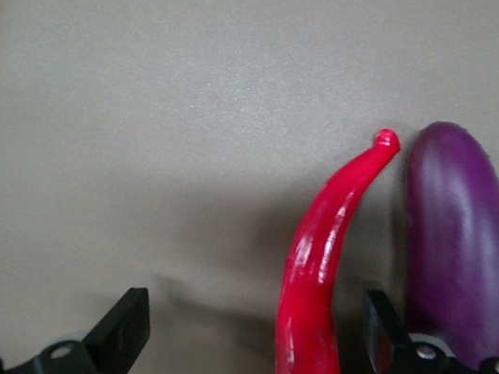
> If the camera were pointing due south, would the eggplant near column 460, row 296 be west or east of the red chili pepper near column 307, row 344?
west
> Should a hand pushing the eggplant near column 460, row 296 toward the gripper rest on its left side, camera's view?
no
